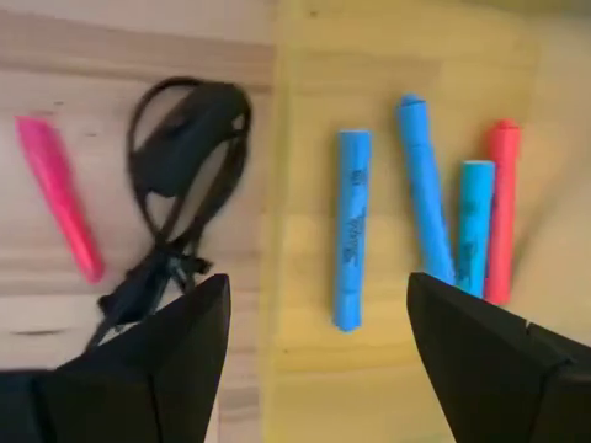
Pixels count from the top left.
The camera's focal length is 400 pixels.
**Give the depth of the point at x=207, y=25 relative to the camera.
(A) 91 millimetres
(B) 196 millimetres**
B

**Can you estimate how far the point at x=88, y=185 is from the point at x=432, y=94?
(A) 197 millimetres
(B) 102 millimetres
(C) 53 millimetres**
A

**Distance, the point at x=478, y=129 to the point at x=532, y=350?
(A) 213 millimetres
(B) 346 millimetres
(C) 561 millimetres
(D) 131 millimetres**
A

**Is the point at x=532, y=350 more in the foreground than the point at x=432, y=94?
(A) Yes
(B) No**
A

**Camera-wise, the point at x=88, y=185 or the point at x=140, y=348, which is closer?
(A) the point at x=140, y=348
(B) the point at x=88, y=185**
A

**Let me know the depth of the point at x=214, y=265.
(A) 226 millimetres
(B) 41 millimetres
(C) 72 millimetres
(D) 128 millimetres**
A

